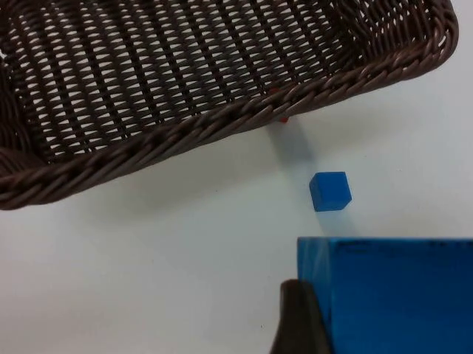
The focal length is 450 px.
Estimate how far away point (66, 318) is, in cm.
36.2
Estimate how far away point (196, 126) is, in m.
0.263
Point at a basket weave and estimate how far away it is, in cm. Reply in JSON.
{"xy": [291, 58], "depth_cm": 44.8}
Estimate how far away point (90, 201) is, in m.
0.404
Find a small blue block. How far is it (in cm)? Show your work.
Position in the image: (329, 187)
Edges: (328, 172), (332, 210)
Apparent span = sqrt((332 - 328)^2 + (210 - 172)^2) = 38 px
Actual span: about 3.6 cm
Depth = focal length * actual span / apparent span = 450 * 3.6 / 38 = 42.6 cm
